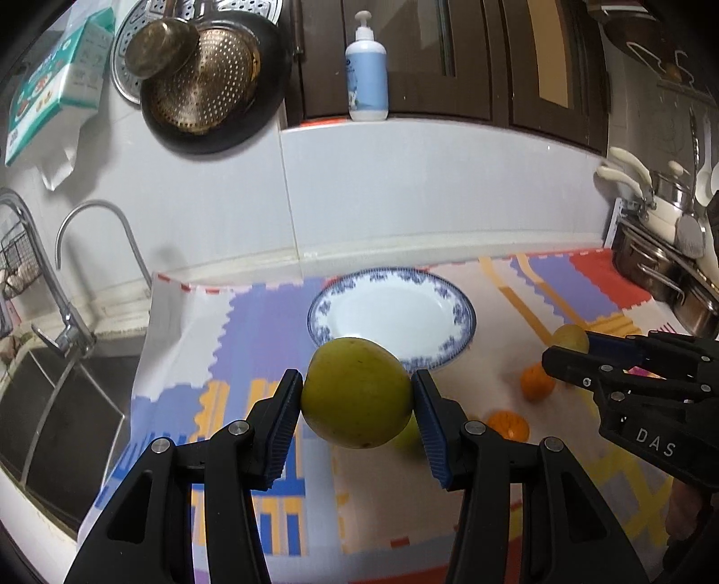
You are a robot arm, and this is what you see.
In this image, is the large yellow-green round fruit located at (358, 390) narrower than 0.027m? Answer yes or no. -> No.
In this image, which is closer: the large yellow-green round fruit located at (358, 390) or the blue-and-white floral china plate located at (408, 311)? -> The large yellow-green round fruit.
